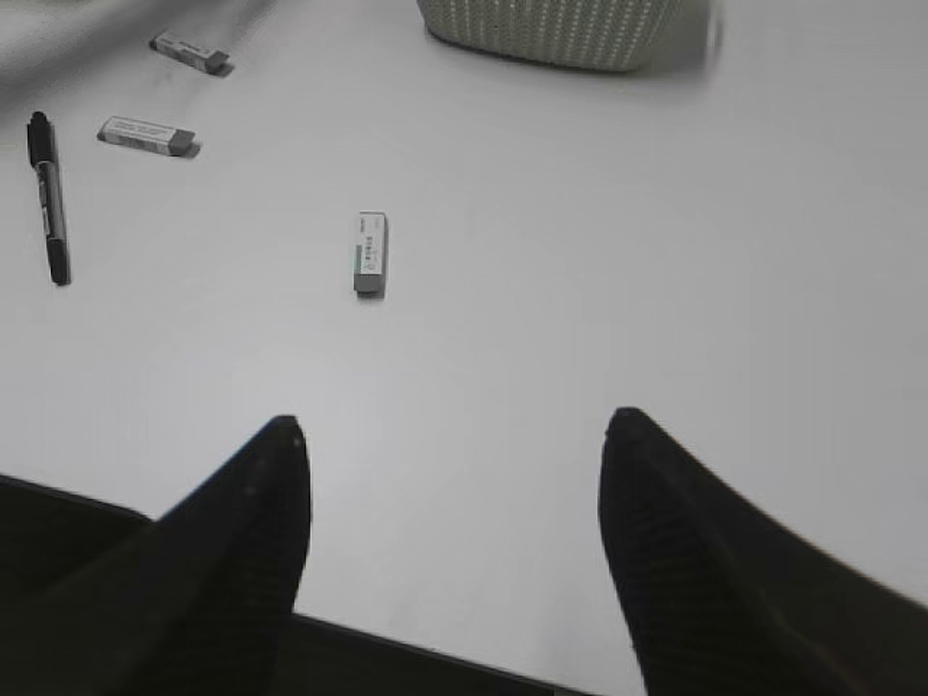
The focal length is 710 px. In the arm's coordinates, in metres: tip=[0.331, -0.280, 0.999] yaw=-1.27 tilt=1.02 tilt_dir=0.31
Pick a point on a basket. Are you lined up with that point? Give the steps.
Basket: pixel (595, 35)
Spot straight below the gripper: (462, 668)
Error right in the image ≈ 0.095 m
Error up in the image ≈ 0.379 m
Image right, in the arm's axes = (cos(yaw), sin(yaw)) = (cos(-1.27), sin(-1.27)) = (0.296, -0.955)
Image up, in the arm's axes = (-sin(yaw), cos(yaw)) = (0.955, 0.296)
Move = error right · image right + error up · image up = 0.095 · (0.296, -0.955) + 0.379 · (0.955, 0.296) = (0.390, 0.021) m
Goal = tip + move = (0.331, -0.280) + (0.390, 0.021) = (0.721, -0.259) m
Length of the move = √(0.390² + 0.021²) = 0.391 m
Lined up (within 0.02 m)? 0.391 ≥ 0.02, so no
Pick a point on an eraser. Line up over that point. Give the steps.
Eraser: pixel (121, 131)
Spot straight below the gripper: (462, 668)
Error right in the image ≈ -0.207 m
Error up in the image ≈ 0.304 m
Image right, in the arm's axes = (cos(yaw), sin(yaw)) = (cos(-1.27), sin(-1.27)) = (0.296, -0.955)
Image up, in the arm's axes = (-sin(yaw), cos(yaw)) = (0.955, 0.296)
Move = error right · image right + error up · image up = -0.207 · (0.296, -0.955) + 0.304 · (0.955, 0.296) = (0.229, 0.288) m
Goal = tip + move = (0.331, -0.280) + (0.229, 0.288) = (0.560, 0.008) m
Length of the move = √(0.229² + 0.288²) = 0.368 m
Lined up to begin with (within 0.02 m)? 0.368 ≥ 0.02, so no
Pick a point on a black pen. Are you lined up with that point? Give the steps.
Black pen: pixel (44, 158)
Spot straight below the gripper: (462, 668)
Error right in the image ≈ -0.247 m
Error up in the image ≈ 0.281 m
Image right, in the arm's axes = (cos(yaw), sin(yaw)) = (cos(-1.27), sin(-1.27)) = (0.296, -0.955)
Image up, in the arm's axes = (-sin(yaw), cos(yaw)) = (0.955, 0.296)
Move = error right · image right + error up · image up = -0.247 · (0.296, -0.955) + 0.281 · (0.955, 0.296) = (0.195, 0.319) m
Goal = tip + move = (0.331, -0.280) + (0.195, 0.319) = (0.526, 0.039) m
Length of the move = √(0.195² + 0.319²) = 0.374 m
Lined up (within 0.02 m)? 0.374 ≥ 0.02, so no
